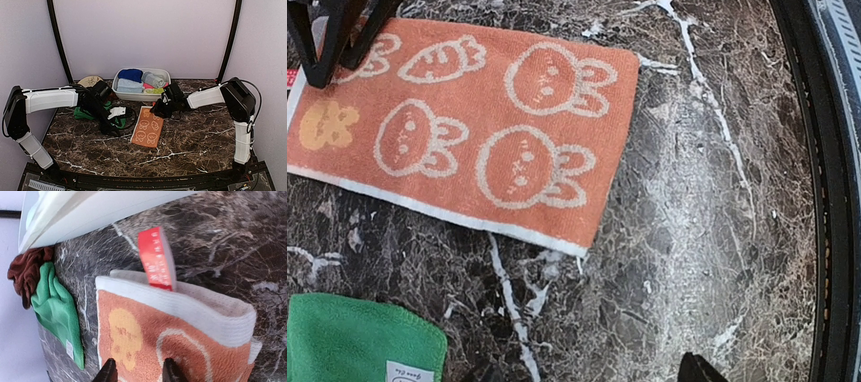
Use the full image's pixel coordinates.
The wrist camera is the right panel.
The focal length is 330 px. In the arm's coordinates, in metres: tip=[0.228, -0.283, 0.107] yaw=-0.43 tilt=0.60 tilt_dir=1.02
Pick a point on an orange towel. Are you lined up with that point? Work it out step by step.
Orange towel: pixel (469, 125)
Where the gripper would land if lowered straight down: (577, 322)
Gap right in the image ≈ -0.063 m
Gap up in the image ≈ 0.116 m
Image right, in the arm's axes = (cos(yaw), sin(yaw)) = (cos(-0.43), sin(-0.43)) = (0.909, -0.417)
Image up, in the arm's axes = (-sin(yaw), cos(yaw)) = (0.417, 0.909)
Move = gap right · image right + gap up · image up = -0.063 · (0.909, -0.417) + 0.116 · (0.417, 0.909) = (-0.009, 0.132) m
Target = tip + move = (0.228, -0.283) + (-0.009, 0.132) = (0.219, -0.151) m
Length of the move = √((-0.009)² + 0.132²) = 0.132 m
Lined up (within 0.02 m)? 0.132 ≥ 0.02, so no
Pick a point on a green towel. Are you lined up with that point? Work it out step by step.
Green towel: pixel (344, 362)
Where the gripper would land if lowered straight down: (577, 322)
Gap right in the image ≈ -0.157 m
Gap up in the image ≈ -0.037 m
Image right, in the arm's axes = (cos(yaw), sin(yaw)) = (cos(-0.43), sin(-0.43)) = (0.909, -0.417)
Image up, in the arm's axes = (-sin(yaw), cos(yaw)) = (0.417, 0.909)
Move = gap right · image right + gap up · image up = -0.157 · (0.909, -0.417) + (-0.037) · (0.417, 0.909) = (-0.158, 0.032) m
Target = tip + move = (0.228, -0.283) + (-0.158, 0.032) = (0.070, -0.251) m
Length of the move = √((-0.158)² + 0.032²) = 0.161 m
Lined up (within 0.02 m)? 0.161 ≥ 0.02, so no
